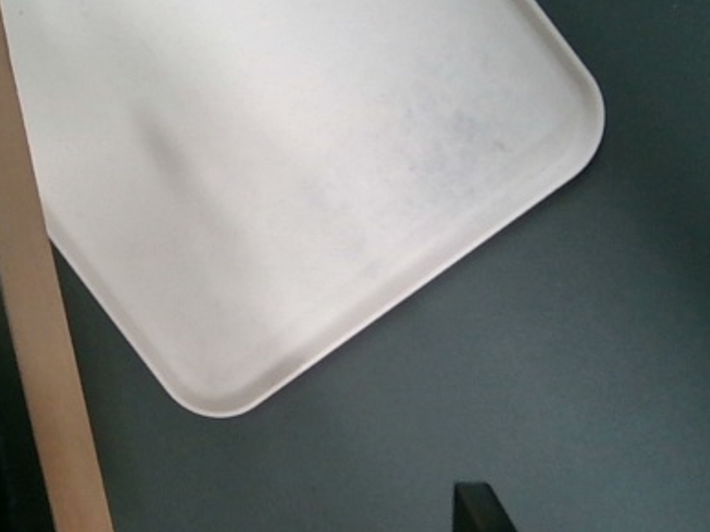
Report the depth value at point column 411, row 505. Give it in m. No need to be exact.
Somewhere near 0.40 meters.

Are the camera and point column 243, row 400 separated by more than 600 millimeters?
no

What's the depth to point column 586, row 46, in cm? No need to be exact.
Its depth is about 37 centimeters.

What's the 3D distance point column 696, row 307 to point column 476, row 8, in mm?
Looks like 190 millimeters.

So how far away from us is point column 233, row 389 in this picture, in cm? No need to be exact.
It's about 39 centimeters away.

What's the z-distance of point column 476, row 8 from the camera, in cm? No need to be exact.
Estimated at 36 centimeters.

